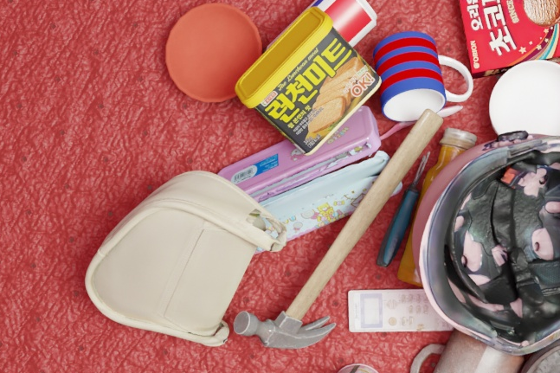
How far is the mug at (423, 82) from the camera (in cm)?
92.1
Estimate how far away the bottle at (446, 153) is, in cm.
93.0
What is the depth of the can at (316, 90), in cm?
89.2
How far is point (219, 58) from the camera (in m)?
0.96
